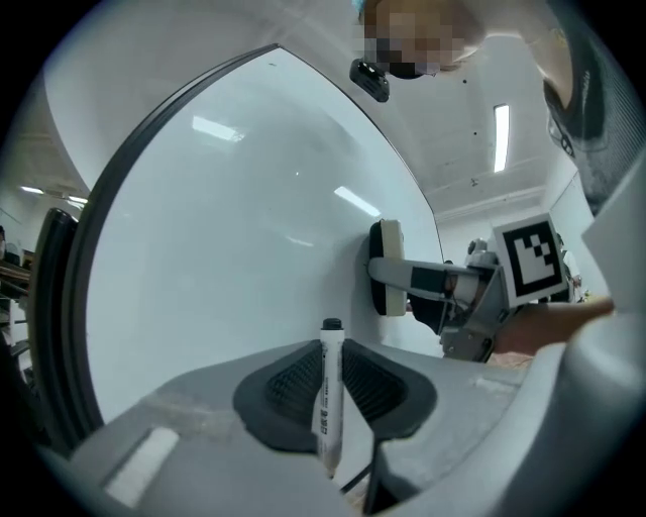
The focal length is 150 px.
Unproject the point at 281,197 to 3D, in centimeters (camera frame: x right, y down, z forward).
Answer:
(-3.7, -5.4, 12.3)

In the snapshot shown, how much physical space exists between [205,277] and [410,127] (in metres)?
3.010

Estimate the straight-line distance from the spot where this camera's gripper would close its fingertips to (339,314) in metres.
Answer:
0.043

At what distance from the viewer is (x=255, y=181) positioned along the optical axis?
0.354 feet

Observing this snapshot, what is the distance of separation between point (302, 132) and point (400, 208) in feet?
0.983

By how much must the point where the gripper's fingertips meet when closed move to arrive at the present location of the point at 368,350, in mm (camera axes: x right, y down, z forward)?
(18, 0, -30)

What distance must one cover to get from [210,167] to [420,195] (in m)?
0.857

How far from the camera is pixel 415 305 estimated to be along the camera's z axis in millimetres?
178

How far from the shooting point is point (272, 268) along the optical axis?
110mm

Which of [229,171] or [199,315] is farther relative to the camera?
[229,171]

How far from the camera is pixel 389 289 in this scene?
16.1cm

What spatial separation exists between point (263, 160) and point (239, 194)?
0.044 meters

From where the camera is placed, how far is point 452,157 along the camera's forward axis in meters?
1.951

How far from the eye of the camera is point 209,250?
0.266ft

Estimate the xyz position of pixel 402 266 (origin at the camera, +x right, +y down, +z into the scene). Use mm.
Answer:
(77, 6, 142)

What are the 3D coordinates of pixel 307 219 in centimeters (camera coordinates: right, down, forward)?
(-1.6, -3.8, 14.0)

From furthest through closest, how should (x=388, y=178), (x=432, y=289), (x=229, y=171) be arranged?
(x=388, y=178) > (x=432, y=289) > (x=229, y=171)

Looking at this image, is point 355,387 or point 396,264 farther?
point 396,264

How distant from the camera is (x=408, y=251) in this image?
34.0 cm

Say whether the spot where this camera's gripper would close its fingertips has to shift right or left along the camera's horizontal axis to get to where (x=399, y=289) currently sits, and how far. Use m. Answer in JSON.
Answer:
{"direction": "right", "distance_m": 0.068}

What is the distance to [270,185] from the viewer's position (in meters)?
0.117

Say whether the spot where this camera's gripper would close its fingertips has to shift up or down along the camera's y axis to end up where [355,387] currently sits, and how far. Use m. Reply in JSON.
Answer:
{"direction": "down", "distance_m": 0.028}

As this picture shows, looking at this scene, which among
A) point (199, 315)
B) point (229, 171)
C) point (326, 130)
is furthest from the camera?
point (326, 130)

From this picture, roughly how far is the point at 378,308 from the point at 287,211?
0.514 ft

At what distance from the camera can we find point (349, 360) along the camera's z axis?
0.297ft

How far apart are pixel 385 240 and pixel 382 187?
195 millimetres
